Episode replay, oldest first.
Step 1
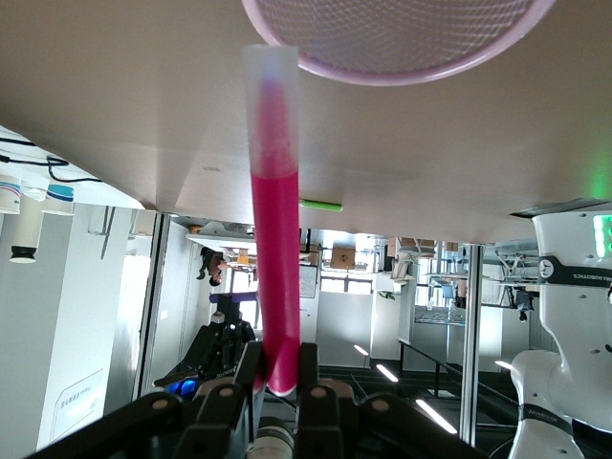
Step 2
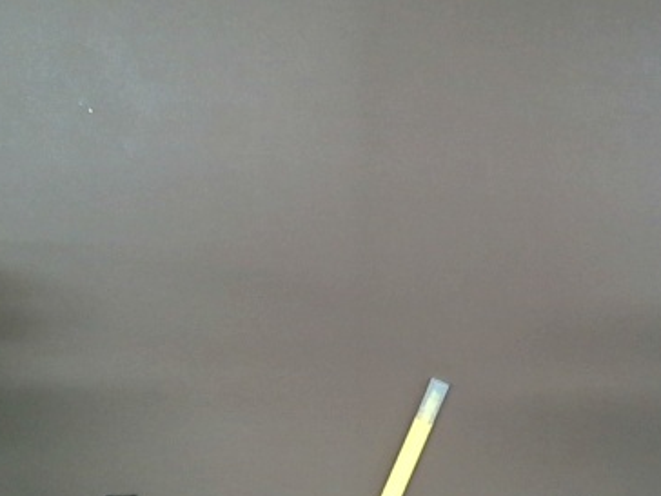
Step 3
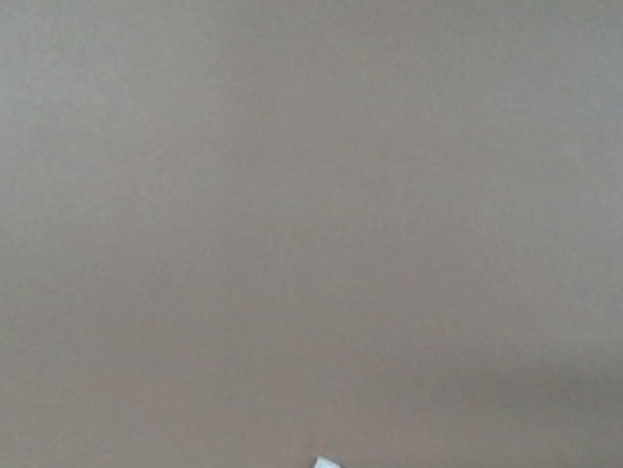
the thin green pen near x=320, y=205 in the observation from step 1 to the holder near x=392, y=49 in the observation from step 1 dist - 700 mm
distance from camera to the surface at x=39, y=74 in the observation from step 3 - 533 mm
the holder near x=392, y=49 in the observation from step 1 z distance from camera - 153 mm
